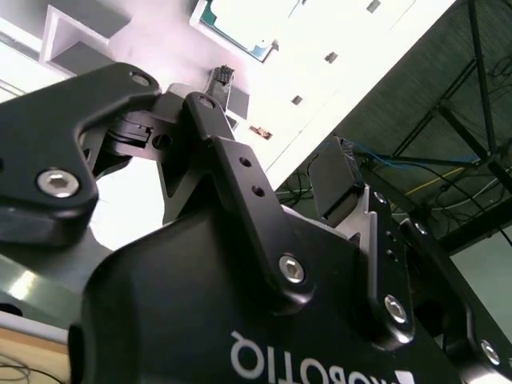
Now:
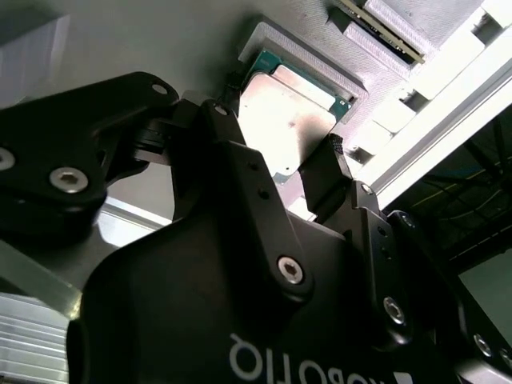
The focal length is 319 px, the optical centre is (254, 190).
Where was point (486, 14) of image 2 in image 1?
out of view
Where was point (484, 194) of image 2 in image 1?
[478, 184]
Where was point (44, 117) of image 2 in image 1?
on the gripper
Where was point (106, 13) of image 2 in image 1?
out of view
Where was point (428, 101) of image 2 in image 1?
[380, 3]
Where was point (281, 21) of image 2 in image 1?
out of view
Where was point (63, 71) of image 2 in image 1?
out of view
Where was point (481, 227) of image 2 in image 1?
[474, 218]
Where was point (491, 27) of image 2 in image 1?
out of view
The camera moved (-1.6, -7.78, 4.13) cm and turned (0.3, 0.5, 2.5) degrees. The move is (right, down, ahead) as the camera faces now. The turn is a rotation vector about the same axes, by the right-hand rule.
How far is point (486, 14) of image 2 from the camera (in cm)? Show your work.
Match in image 1: out of view, so can't triangulate
Estimated depth: about 13.6 cm
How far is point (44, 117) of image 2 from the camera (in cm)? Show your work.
Match in image 1: it moves with the camera, so can't triangulate
Estimated depth: about 7.4 cm
